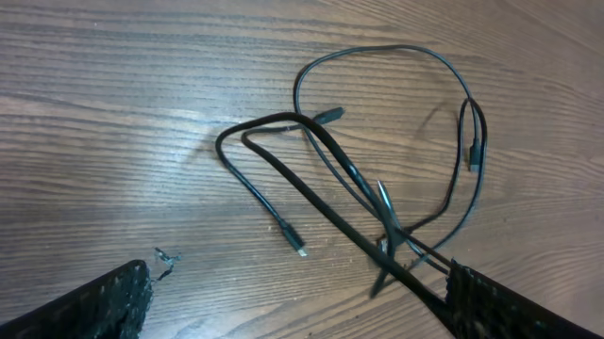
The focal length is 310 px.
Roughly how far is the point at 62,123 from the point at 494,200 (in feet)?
1.608

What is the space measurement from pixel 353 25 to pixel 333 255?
232mm

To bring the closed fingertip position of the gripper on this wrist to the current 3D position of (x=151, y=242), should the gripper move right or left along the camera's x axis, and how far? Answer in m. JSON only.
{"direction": "left", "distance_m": 0.111}

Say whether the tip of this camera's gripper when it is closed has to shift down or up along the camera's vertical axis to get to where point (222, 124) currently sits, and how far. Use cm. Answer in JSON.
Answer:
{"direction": "up", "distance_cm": 7.0}

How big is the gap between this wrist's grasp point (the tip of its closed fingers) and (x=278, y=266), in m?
0.188

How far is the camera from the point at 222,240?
0.251 metres

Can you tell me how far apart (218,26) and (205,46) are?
21 mm

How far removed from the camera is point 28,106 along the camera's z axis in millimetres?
192

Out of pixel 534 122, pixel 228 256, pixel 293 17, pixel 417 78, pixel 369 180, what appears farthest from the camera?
pixel 534 122

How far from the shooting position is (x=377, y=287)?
330 mm

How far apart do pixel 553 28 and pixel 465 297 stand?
61.8 centimetres

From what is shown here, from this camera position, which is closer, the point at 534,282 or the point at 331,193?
the point at 331,193

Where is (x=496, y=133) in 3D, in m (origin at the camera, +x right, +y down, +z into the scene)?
(0.274, -0.052, 0.430)

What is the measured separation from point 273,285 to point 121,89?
0.650ft

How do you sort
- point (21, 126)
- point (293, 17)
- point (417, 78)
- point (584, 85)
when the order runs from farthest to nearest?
point (584, 85) → point (417, 78) → point (293, 17) → point (21, 126)

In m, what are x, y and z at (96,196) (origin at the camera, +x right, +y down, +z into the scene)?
(-0.142, 0.018, 0.210)

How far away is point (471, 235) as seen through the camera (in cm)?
40.6

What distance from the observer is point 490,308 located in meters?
0.075

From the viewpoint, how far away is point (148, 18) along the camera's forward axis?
0.730ft

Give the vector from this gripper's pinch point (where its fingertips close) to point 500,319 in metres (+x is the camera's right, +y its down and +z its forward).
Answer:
(0.048, 0.002, -0.024)

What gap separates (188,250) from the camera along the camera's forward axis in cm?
23.8

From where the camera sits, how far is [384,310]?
1.100 ft

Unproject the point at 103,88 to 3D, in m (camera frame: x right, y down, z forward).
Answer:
(-0.138, -0.057, 0.210)

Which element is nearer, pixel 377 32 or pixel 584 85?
pixel 377 32

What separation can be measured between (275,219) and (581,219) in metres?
0.614

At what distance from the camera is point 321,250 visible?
0.296 metres
